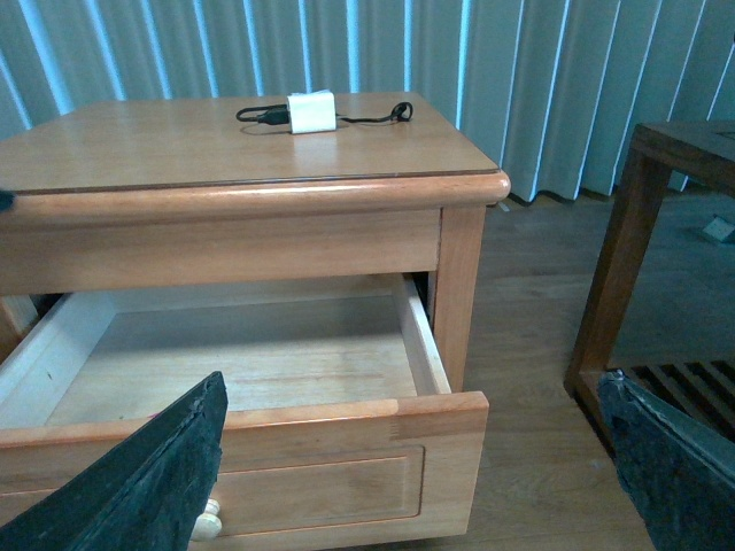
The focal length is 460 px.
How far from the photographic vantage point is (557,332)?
3.170 ft

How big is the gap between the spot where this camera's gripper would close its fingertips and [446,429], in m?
0.201

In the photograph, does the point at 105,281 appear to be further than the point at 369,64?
No

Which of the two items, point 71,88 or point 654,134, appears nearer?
point 654,134

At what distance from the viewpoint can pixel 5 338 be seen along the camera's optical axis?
1.318ft

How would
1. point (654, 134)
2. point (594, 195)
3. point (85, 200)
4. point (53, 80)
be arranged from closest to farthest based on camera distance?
1. point (85, 200)
2. point (654, 134)
3. point (53, 80)
4. point (594, 195)

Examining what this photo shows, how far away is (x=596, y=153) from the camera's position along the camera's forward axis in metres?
1.512

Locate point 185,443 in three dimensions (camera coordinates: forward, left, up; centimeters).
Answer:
(8.3, 3.3, -3.0)

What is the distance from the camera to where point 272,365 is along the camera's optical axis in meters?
0.474

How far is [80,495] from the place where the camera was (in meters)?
0.066

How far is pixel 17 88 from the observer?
1263mm

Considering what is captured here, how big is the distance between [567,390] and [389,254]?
590 mm

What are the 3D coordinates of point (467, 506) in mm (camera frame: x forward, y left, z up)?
(329, -72, -164)

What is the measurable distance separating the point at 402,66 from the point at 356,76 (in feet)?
0.453

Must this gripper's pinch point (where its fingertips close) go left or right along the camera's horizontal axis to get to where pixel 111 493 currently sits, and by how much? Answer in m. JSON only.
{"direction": "left", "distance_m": 0.046}

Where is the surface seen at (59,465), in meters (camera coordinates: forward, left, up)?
(0.271, 0.185, -0.110)

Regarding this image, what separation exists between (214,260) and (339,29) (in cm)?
112.8

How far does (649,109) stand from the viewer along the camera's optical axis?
56.29 inches

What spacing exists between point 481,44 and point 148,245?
50.25 inches

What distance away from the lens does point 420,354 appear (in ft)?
1.311

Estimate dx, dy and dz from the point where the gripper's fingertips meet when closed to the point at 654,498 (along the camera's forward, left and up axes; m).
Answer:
(-0.019, -0.044, -0.017)

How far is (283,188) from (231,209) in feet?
0.139

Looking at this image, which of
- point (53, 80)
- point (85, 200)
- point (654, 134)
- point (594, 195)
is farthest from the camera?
point (594, 195)

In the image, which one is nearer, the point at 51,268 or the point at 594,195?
the point at 51,268

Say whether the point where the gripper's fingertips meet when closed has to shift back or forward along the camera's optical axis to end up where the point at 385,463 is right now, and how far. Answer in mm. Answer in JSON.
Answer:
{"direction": "forward", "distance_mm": 195}

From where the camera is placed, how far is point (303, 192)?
349mm

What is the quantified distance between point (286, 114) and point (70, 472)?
0.369m
